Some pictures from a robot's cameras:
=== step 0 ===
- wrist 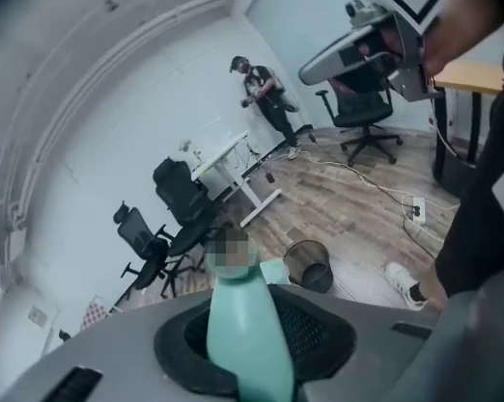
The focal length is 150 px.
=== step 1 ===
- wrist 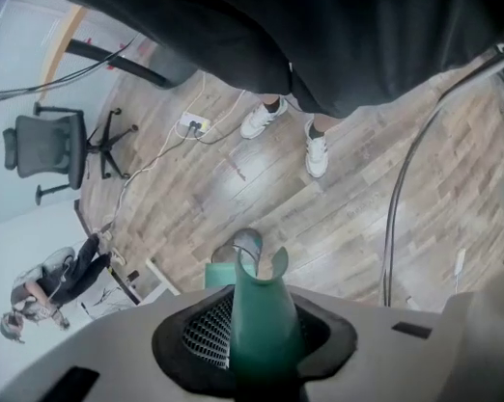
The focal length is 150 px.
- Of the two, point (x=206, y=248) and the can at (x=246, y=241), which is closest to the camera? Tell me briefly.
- The can at (x=246, y=241), it seems.
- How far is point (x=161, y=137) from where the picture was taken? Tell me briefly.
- Close to 0.90 metres.
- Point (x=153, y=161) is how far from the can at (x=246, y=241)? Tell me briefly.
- Looks like 0.90 metres.
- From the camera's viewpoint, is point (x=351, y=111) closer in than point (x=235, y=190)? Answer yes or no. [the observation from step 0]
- yes
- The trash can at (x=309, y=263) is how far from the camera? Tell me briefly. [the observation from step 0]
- I'd estimate 0.87 metres.
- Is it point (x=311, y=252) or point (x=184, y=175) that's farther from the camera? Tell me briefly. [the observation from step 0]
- Point (x=184, y=175), by depth.
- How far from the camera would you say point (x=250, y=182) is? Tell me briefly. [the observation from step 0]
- It's 2.40 metres away.
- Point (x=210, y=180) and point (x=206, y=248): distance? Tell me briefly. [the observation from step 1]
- Close to 0.48 metres.
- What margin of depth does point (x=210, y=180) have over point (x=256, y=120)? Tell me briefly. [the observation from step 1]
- 0.19 metres farther.
